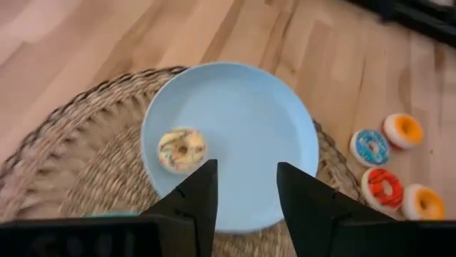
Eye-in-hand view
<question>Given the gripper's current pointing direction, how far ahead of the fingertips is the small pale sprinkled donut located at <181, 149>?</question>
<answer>11.1 centimeters</answer>
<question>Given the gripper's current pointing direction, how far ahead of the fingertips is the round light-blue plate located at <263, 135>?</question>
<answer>15.7 centimeters</answer>
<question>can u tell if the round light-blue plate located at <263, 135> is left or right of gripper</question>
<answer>right</answer>
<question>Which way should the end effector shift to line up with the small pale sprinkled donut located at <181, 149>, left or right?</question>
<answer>left</answer>
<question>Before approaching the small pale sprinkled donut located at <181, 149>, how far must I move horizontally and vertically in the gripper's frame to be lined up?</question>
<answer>left 5.9 centimeters, then down 4.0 centimeters</answer>
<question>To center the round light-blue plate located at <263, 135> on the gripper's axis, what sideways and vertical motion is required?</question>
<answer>right 2.9 centimeters, then down 4.3 centimeters</answer>
